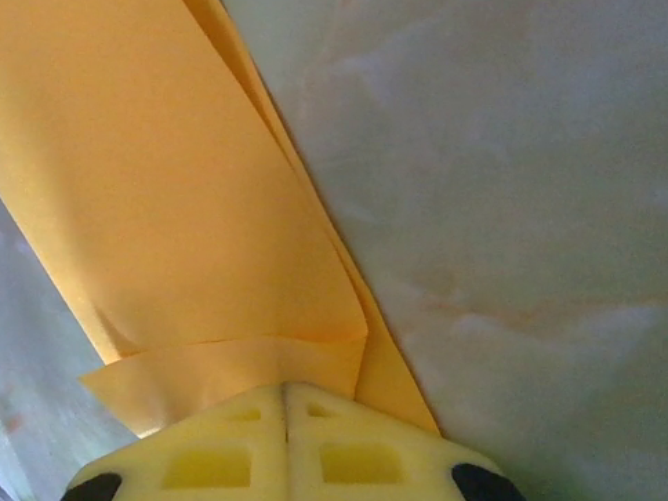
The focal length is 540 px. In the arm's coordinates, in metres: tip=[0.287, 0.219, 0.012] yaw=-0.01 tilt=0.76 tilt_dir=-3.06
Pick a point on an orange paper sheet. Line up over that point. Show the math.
Orange paper sheet: pixel (48, 0)
Spot straight below the gripper: (290, 404)
Offset right in the picture ≈ -0.053 m
Offset up in the picture ≈ 0.063 m
Picture right, in the arm's axes = (cos(yaw), sin(yaw)) = (cos(-0.01), sin(-0.01)) = (1.000, -0.010)
Picture up, in the arm's axes = (-sin(yaw), cos(yaw)) = (0.010, 1.000)
Move = offset right · picture right + offset up · picture up = -0.053 · (1.000, -0.010) + 0.063 · (0.010, 1.000) = (-0.052, 0.064) m
Target = tip + move = (0.287, 0.219) + (-0.052, 0.064) = (0.235, 0.283) m
Length of the move = √((-0.052)² + 0.064²) = 0.082 m
Already lined up (within 0.02 m)? 0.082 ≥ 0.02, so no
